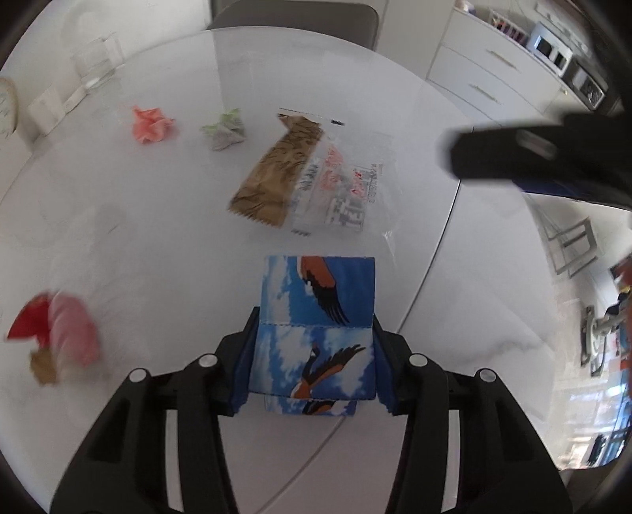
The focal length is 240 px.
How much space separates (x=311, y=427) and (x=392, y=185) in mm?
182

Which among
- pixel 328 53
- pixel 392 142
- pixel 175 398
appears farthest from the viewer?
pixel 328 53

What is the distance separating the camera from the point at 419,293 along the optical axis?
0.494 ft

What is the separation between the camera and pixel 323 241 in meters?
0.16

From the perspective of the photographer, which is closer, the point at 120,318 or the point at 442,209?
the point at 120,318

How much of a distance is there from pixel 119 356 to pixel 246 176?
0.16m

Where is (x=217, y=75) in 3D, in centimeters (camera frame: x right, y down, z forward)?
(-13.0, -25.1, 24.8)

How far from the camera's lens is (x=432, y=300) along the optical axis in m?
0.15

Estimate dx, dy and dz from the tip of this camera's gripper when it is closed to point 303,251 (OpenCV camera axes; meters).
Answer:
(-0.005, -0.039, 0.025)

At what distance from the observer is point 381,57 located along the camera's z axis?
315 millimetres

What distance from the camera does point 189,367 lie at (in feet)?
0.22

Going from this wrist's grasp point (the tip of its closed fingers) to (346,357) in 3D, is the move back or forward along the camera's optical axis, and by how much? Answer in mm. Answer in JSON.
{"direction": "back", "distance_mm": 45}

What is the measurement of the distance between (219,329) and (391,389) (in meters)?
0.10

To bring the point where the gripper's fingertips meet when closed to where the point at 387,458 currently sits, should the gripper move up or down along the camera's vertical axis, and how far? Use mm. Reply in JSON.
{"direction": "down", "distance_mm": 89}

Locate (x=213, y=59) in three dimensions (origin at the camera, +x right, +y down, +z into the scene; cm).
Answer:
(-16.0, -32.4, 27.6)

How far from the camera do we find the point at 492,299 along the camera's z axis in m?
0.15

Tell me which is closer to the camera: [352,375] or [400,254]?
[352,375]

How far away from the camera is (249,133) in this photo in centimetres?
19.7

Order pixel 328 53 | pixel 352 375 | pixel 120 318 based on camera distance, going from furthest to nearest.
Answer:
pixel 328 53, pixel 120 318, pixel 352 375

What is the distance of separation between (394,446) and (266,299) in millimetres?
122

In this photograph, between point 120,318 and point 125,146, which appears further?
point 125,146

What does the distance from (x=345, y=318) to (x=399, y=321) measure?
0.222 ft

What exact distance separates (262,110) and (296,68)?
0.408 ft

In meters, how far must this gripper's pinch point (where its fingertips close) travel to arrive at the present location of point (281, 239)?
0.06

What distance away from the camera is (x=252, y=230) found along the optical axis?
0.16 metres

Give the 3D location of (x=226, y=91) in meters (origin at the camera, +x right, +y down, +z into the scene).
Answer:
(-0.101, -0.198, 0.228)

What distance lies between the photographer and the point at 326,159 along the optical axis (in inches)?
5.62
